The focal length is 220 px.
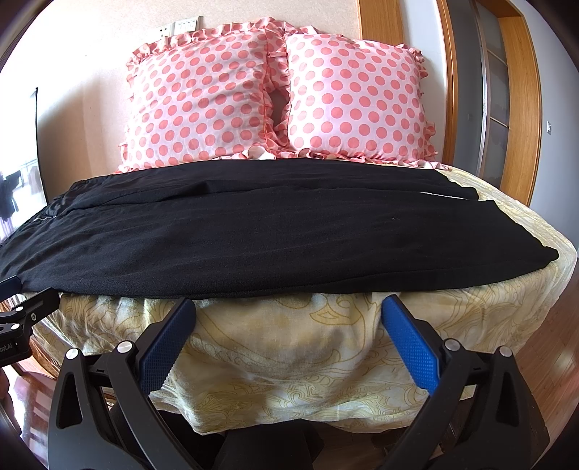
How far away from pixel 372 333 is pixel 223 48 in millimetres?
686

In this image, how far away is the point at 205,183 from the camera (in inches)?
10.77

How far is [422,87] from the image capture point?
1.807 ft

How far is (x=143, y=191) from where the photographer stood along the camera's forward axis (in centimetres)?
27.7

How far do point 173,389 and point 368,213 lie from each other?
0.212 meters

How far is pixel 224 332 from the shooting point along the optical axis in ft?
0.332

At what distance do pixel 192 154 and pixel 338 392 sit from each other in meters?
0.561

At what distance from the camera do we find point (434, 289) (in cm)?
11.5

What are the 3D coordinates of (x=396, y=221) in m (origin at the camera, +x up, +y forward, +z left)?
(0.011, 0.176, -0.093)

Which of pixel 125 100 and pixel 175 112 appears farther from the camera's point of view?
pixel 125 100

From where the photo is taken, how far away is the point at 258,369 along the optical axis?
10.6 cm

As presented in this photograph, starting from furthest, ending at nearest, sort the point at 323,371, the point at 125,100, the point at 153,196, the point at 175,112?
the point at 125,100 > the point at 175,112 > the point at 153,196 > the point at 323,371

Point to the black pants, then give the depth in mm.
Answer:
[231,238], 169 mm

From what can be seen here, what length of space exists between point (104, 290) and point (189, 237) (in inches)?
3.33

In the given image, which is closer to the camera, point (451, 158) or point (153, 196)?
point (153, 196)

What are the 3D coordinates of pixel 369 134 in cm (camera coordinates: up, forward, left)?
(24.1, 47.3, -19.2)

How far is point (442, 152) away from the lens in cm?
67.5

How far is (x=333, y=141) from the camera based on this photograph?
1.624 feet

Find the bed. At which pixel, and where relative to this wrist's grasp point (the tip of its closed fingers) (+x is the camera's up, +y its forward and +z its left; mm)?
[325, 347], offset (-20, -30, -17)
